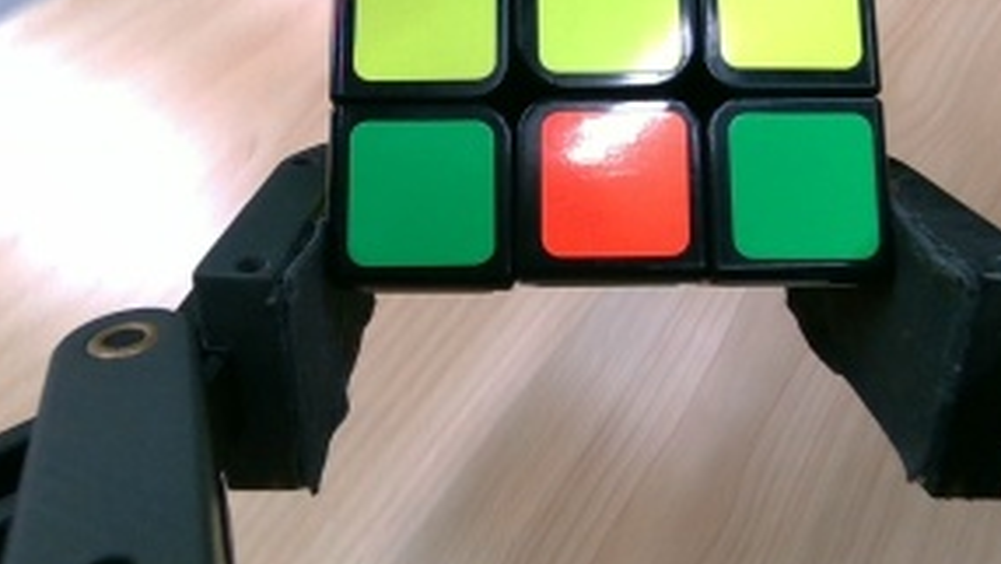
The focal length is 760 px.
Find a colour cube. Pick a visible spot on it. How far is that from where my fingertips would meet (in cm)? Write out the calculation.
Where the fingertips would meet: at (571, 232), depth ≈ 11.4 cm
Colour cube: at (607, 120), depth ≈ 7.9 cm
Forward = object depth - fingertip depth = 7.9 - 11.4 = -3.5 cm
Right of the fingertips ≈ 0.1 cm
Down from the fingertips ≈ -1.4 cm
Total distance = √(forward² + right² + down²) = √((-3.5)² + 0.1² + (-1.4)²) = 3.8 cm
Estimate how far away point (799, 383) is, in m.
0.207
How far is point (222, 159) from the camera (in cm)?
32.1
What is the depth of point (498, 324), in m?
0.237
